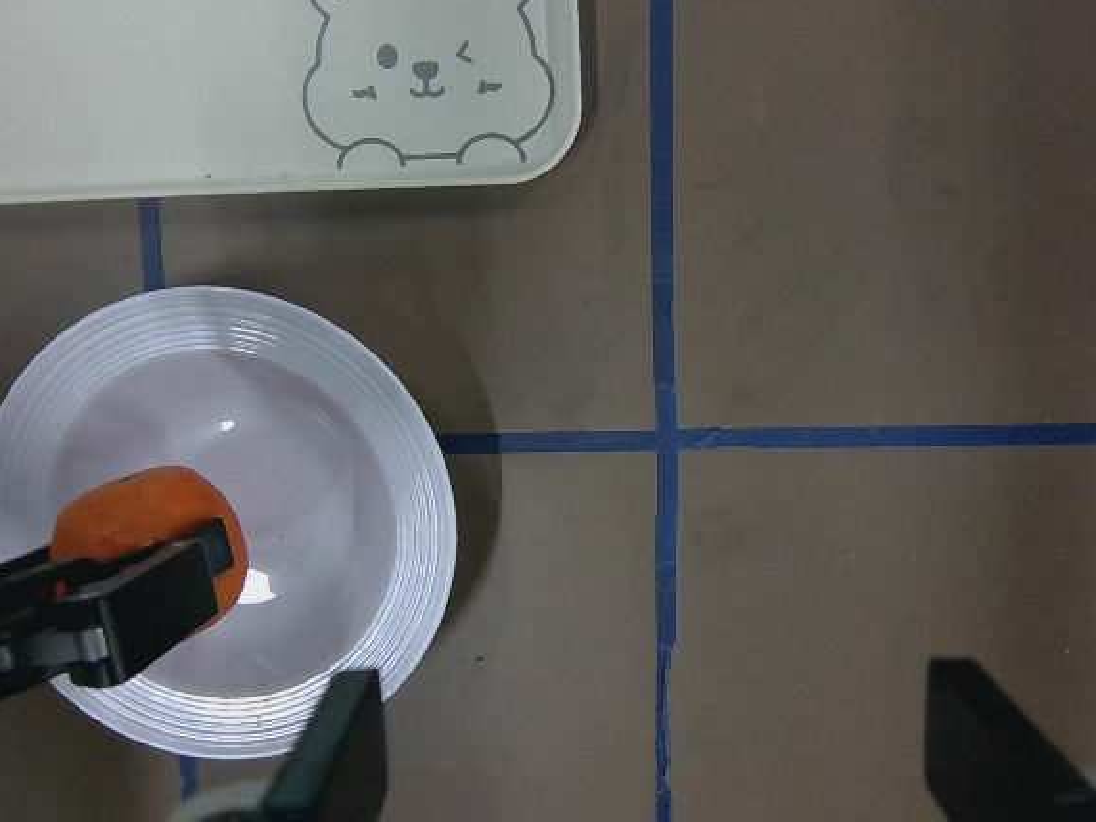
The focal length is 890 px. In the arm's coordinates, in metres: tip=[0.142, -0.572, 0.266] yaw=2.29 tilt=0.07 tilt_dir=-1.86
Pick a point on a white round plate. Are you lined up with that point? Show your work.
White round plate: pixel (236, 386)
Spot straight below the gripper: (630, 452)
Error right in the picture ~ -0.182 m
Error up in the picture ~ 0.038 m
Picture right, in the arm's axes = (cos(yaw), sin(yaw)) = (cos(2.29), sin(2.29)) = (-0.659, 0.752)
Picture up, in the arm's axes = (-sin(yaw), cos(yaw)) = (-0.752, -0.659)
Move = error right * picture right + error up * picture up = -0.182 * (-0.659, 0.752) + 0.038 * (-0.752, -0.659) = (0.091, -0.162) m
New position = tip + move = (0.142, -0.572) + (0.091, -0.162) = (0.233, -0.734) m
Length of the move = sqrt(0.091**2 + (-0.162)**2) = 0.186 m
Lined up (within 0.02 m)? 0.186 >= 0.02, so no
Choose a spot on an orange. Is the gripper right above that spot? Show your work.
Orange: pixel (138, 510)
Spot straight below the gripper: (630, 452)
Error right in the picture ~ -0.192 m
Error up in the picture ~ -0.005 m
Picture right, in the arm's axes = (cos(yaw), sin(yaw)) = (cos(2.29), sin(2.29)) = (-0.659, 0.752)
Picture up, in the arm's axes = (-sin(yaw), cos(yaw)) = (-0.752, -0.659)
Move = error right * picture right + error up * picture up = -0.192 * (-0.659, 0.752) + (-0.005) * (-0.752, -0.659) = (0.130, -0.141) m
New position = tip + move = (0.142, -0.572) + (0.130, -0.141) = (0.272, -0.713) m
Length of the move = sqrt(0.130**2 + (-0.141)**2) = 0.192 m
Lined up (within 0.02 m)? 0.192 >= 0.02, so no
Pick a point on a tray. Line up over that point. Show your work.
Tray: pixel (184, 46)
Spot straight below the gripper: (630, 452)
Error right in the picture ~ -0.201 m
Error up in the picture ~ 0.194 m
Picture right, in the arm's axes = (cos(yaw), sin(yaw)) = (cos(2.29), sin(2.29)) = (-0.659, 0.752)
Picture up, in the arm's axes = (-sin(yaw), cos(yaw)) = (-0.752, -0.659)
Move = error right * picture right + error up * picture up = -0.201 * (-0.659, 0.752) + 0.194 * (-0.752, -0.659) = (-0.013, -0.279) m
New position = tip + move = (0.142, -0.572) + (-0.013, -0.279) = (0.129, -0.851) m
Length of the move = sqrt((-0.013)**2 + (-0.279)**2) = 0.279 m
Lined up already (within 0.02 m)? 0.279 >= 0.02, so no
